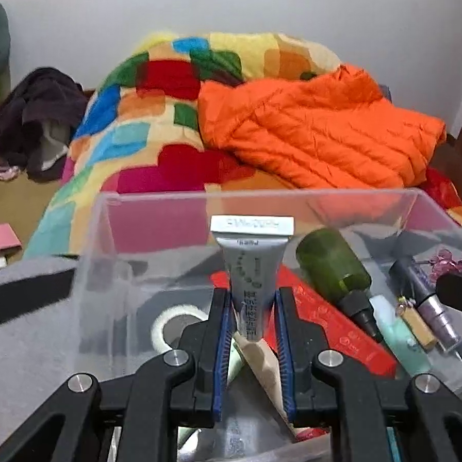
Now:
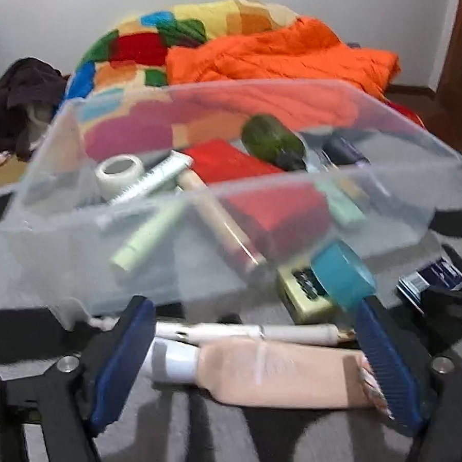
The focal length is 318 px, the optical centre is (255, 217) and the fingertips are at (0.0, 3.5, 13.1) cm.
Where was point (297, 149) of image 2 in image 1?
[365, 286]
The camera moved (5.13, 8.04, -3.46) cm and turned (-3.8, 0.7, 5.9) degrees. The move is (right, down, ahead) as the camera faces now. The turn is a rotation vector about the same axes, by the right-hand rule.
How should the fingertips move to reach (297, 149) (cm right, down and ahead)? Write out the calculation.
Same point in image 1: (365, 286)
Lens distortion: small
Without the rotation = (365, 286) rotated by (3.8, -0.7, -5.9) degrees = (365, 253)
Shift in y = 253 - 149 = 104 px
Pixels from centre = 253 - 217 = 36 px
Depth = (focal length * move down - pixels from centre * move ahead) / shift = (318 * 8.04 - 36 * (-3.46)) / 104 = (2556.72 - (-124.56)) / 104 = 2681.28 / 104 = 25.8 cm
Right of the camera = (x - centre x) * depth / focal length = (297 - 255) * 25.8 / 318 = 3.4 cm
Down from the camera = (y - centre y) * depth / focal length = (149 - 217) * 25.8 / 318 = -5.5 cm
Offset = (right, down, depth) - fingertips = (3.4, -5.5, 25.8) - (0.0, 3.5, 13.1) = (3.4, -9.0, 12.7) cm
Between the fingers? no
